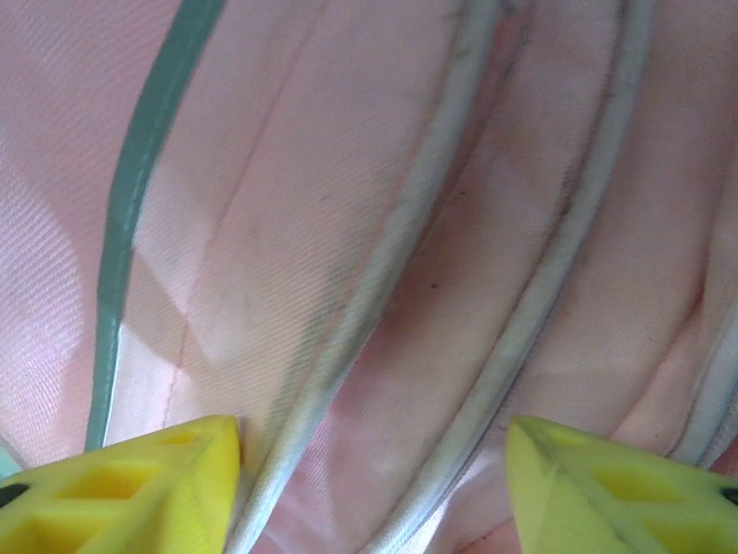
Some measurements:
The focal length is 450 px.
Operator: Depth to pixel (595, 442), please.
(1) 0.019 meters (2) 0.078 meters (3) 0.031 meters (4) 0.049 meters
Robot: 2
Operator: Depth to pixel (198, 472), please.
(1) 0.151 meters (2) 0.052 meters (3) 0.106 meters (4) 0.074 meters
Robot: 4
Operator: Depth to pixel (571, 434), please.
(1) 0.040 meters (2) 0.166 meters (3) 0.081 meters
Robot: 3
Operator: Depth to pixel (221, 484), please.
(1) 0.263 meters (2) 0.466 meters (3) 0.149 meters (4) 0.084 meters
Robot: 4
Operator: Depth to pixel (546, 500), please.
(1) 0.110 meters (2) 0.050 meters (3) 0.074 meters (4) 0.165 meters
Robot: 3
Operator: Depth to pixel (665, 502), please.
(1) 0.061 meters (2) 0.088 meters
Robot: 1
